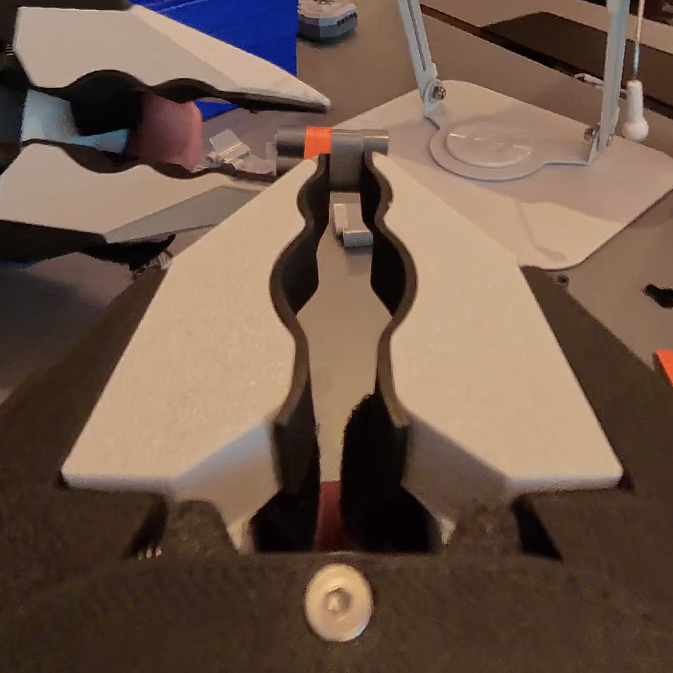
Input: Point <524, 657> or point <39, 5>, which one's closer?
Output: Point <524, 657>
Input: Point <559, 486> is how far from the camera?
Output: 68mm
Input: the depth at point <650, 321>?
Output: 290mm
Input: distance camera point <210, 92>
Output: 148mm
Input: Point <329, 511> is how far from the camera?
Output: 238mm
Input: Please compute the straight-line distance between point <559, 486> and point <272, 82>.
Output: 125mm
